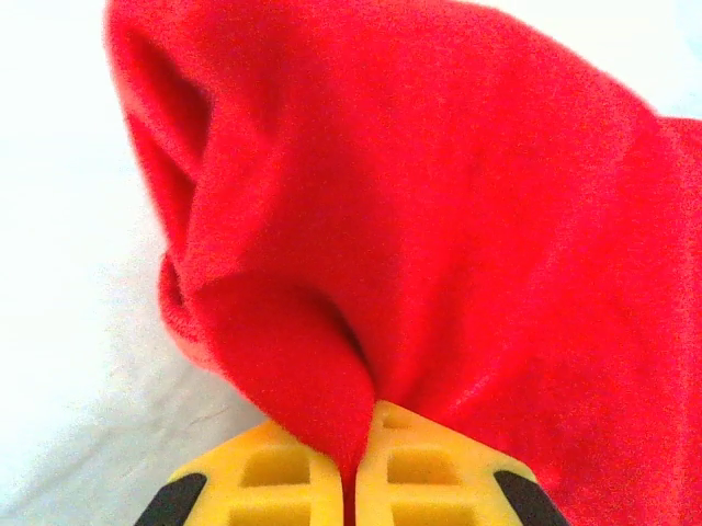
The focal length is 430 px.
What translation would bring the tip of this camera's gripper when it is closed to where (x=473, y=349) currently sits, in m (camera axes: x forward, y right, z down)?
(0.021, 0.033, -0.013)

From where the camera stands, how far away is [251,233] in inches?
3.49

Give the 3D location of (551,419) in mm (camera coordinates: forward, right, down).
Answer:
(123, 60, 45)

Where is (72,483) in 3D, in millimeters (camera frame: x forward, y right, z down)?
(90, -57, 46)

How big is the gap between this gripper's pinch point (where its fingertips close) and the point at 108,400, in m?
0.053

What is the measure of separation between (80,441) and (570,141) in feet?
0.496

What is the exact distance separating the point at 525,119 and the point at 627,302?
0.067 meters

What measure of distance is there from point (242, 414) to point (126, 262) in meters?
0.045

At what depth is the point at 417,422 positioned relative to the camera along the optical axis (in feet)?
0.257

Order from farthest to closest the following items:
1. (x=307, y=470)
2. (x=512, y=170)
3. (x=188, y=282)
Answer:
(x=512, y=170)
(x=188, y=282)
(x=307, y=470)

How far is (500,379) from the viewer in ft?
0.393

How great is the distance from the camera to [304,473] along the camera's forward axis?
71 millimetres

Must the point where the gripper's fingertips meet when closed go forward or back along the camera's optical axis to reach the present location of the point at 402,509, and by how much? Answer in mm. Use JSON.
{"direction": "back", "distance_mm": 35}

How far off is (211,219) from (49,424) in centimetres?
5.4

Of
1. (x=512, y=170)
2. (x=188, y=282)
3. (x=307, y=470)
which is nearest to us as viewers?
(x=307, y=470)

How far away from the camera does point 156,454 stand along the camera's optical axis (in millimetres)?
96

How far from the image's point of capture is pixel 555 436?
0.405 ft

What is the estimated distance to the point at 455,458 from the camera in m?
0.067

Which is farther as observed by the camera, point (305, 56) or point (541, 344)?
point (541, 344)

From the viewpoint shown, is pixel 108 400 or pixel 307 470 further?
pixel 108 400

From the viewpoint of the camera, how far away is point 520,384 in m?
0.122

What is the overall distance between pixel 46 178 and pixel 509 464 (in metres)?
0.104

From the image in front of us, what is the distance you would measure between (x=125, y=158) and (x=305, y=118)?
1.64 inches

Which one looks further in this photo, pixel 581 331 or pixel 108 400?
pixel 581 331

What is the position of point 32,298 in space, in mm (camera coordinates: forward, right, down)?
(89, -65, 7)

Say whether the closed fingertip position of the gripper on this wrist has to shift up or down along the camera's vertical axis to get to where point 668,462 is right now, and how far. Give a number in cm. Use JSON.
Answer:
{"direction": "down", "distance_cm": 2.6}

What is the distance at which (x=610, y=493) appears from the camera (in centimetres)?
12.6
